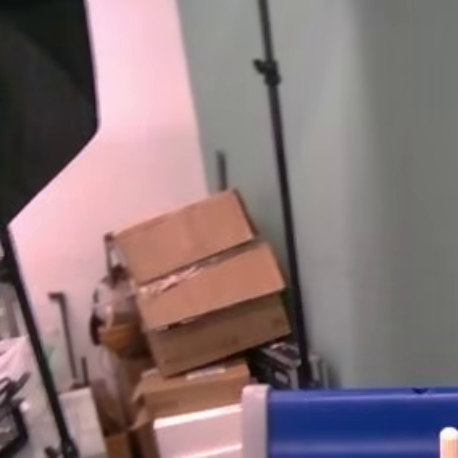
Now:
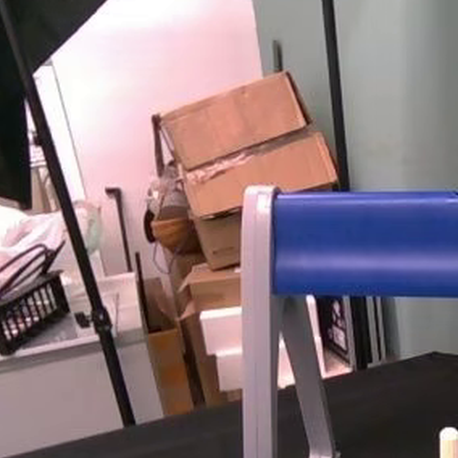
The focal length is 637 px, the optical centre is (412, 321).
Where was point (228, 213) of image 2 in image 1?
[179, 324]
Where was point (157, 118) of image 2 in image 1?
[110, 237]
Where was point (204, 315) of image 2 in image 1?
[157, 423]
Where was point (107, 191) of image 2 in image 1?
[50, 295]
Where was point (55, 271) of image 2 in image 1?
[17, 400]
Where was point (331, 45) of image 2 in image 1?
[284, 193]
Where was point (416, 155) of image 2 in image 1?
[360, 270]
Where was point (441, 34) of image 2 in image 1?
[379, 169]
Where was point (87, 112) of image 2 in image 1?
[31, 221]
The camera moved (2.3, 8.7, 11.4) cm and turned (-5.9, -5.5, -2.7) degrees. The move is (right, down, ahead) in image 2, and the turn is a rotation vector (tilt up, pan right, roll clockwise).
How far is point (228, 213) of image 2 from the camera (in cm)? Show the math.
In image 1: (179, 324)
Lens distortion: small
With the camera's turn undone = (179, 324) rotated by (5.9, 5.5, 2.7) degrees = (247, 250)
Disparity in y = 250 − 213 = 37 px
Pixels from centre = 250 − 321 = -71 px
Depth = (focal length × move down − pixels from centre × move ahead) / disparity = (637 × 8.7 − (-71) × 11.4) / 37 = (5541.9 − (-809.4)) / 37 = 6351.3 / 37 = 171.7 cm
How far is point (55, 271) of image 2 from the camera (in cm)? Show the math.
In image 1: (17, 400)
Lens distortion: too large to triangulate
Depth ≈ 120.1 cm
